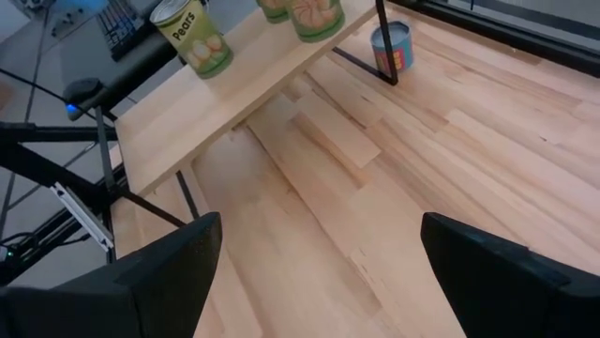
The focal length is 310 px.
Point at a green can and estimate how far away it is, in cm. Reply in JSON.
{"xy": [180, 18], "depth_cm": 37.6}
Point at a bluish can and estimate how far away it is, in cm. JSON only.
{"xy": [400, 38], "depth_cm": 47.1}
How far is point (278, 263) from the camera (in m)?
0.416
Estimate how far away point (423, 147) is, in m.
0.422
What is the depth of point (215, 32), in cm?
42.4
